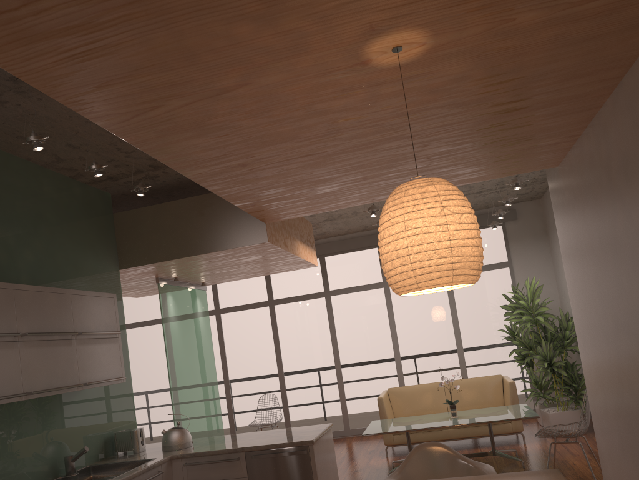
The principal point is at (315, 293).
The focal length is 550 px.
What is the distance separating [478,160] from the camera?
13.5 ft

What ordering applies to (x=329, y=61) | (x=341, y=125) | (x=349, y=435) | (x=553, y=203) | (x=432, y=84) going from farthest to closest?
(x=349, y=435)
(x=553, y=203)
(x=341, y=125)
(x=432, y=84)
(x=329, y=61)

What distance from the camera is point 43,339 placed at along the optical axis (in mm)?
3725

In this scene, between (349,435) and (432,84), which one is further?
(349,435)

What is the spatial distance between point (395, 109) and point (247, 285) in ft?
23.3

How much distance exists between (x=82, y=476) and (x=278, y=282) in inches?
223

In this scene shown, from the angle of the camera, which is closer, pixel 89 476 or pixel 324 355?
pixel 89 476

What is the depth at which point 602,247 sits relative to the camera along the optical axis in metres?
3.79

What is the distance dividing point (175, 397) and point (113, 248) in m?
1.85

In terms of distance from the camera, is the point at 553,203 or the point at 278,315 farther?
the point at 278,315

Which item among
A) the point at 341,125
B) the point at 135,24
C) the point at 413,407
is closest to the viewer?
the point at 135,24

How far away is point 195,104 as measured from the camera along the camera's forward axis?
256 centimetres

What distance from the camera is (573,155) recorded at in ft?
13.5

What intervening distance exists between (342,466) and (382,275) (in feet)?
11.2

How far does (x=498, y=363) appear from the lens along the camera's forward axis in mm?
8813

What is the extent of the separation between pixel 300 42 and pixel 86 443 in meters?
3.75

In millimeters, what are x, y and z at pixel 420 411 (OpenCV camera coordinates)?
(1479, 1664, 7782)

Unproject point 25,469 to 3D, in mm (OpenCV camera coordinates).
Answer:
(-2046, 1237, 3890)

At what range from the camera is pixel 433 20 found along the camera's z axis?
2149 millimetres

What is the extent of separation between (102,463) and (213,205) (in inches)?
97.8

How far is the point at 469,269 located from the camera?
2.07 meters

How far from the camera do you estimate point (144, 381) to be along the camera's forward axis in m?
10.2

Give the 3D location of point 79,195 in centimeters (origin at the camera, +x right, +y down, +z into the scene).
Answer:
(-215, -89, 502)
